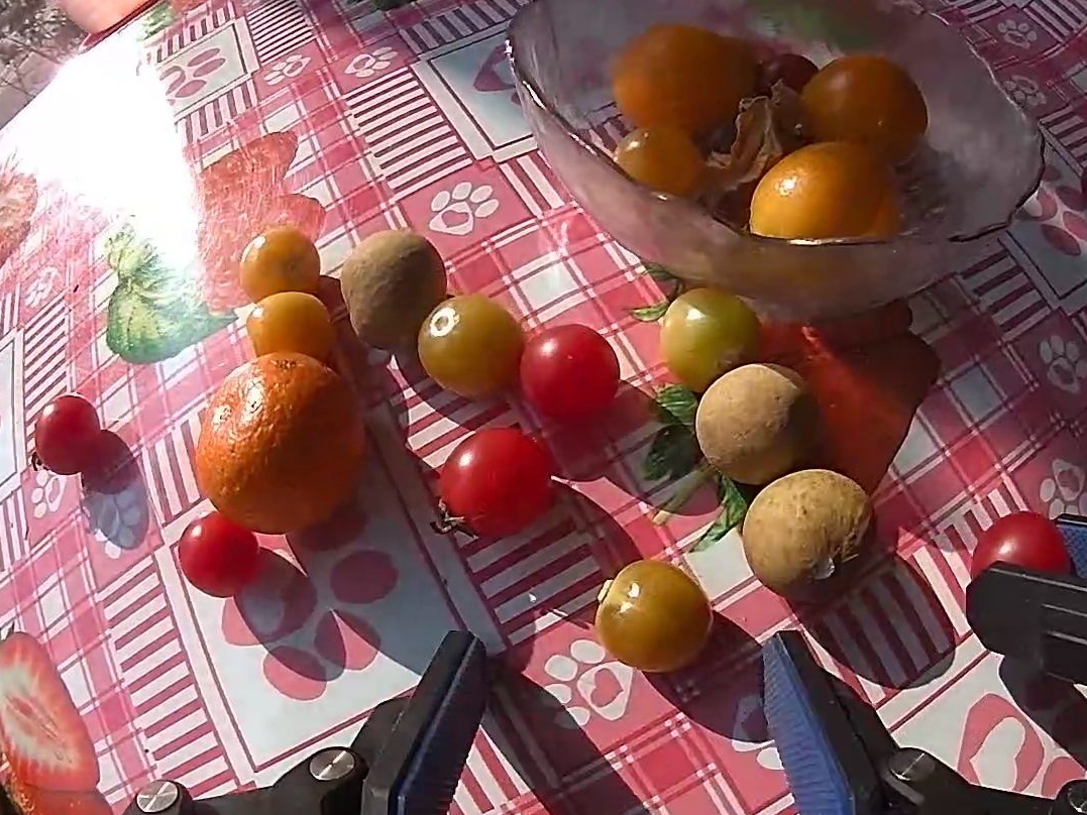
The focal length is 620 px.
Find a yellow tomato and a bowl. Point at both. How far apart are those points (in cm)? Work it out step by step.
Yellow tomato: at (654, 614), depth ≈ 11.1 cm
Bowl: at (1001, 116), depth ≈ 11.8 cm
Offset across the image ≈ 14.9 cm
Depth offset = 11.8 - 11.1 = 0.7 cm
Distance = √(offset across the image² + depth offset²) = √(14.9² + 0.7²) = 14.9 cm
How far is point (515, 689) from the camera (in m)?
0.124
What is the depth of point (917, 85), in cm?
13.7
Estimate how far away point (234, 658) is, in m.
0.124
